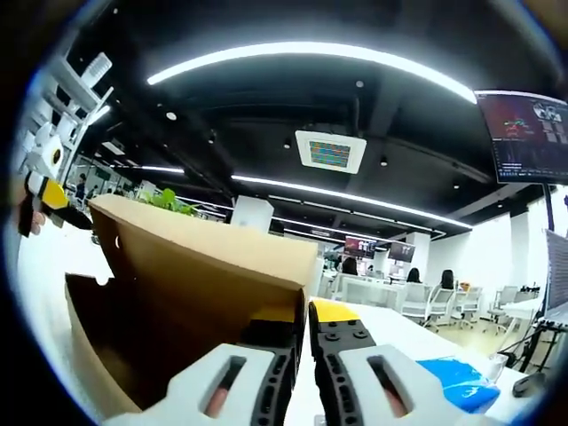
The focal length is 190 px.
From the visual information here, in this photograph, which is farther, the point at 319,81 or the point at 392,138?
the point at 392,138

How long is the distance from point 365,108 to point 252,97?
1451 mm

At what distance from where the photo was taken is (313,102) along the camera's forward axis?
2017 millimetres

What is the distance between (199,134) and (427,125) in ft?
12.214

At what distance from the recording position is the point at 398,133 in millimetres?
2121

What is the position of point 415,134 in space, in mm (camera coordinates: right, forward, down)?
(1597, 2013, -1116)

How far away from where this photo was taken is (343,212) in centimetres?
464.2

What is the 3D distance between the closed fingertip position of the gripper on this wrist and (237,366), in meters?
0.085

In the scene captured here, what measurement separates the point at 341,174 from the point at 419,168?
1.467m

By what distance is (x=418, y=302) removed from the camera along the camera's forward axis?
2271 mm

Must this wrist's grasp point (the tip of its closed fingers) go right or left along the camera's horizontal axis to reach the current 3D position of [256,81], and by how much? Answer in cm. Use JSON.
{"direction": "left", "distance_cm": 52.9}

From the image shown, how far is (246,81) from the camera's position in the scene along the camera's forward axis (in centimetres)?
178.7

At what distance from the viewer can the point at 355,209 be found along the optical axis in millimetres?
4535

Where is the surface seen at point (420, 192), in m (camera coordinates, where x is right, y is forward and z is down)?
(2.489, 3.236, -0.491)

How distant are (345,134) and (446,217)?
12.239 ft

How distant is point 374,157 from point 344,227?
8.532 feet

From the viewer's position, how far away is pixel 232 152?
10.970 ft

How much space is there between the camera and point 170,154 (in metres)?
3.605

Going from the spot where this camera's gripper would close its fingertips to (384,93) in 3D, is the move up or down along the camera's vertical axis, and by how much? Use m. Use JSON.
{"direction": "up", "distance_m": 1.443}

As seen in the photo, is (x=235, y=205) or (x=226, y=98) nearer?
(x=226, y=98)

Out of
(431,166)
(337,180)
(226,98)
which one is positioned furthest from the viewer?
(337,180)

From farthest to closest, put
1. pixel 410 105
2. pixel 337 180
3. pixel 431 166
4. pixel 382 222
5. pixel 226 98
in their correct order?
1. pixel 382 222
2. pixel 337 180
3. pixel 431 166
4. pixel 226 98
5. pixel 410 105

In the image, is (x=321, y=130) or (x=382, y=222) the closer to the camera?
(x=321, y=130)

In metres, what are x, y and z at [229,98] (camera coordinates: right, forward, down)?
(-0.960, 2.086, -1.621)

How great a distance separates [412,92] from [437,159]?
1.307m

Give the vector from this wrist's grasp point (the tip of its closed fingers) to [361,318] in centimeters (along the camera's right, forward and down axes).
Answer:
(26.1, 56.5, 38.8)

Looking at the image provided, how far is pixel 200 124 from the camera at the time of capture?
263.9 cm
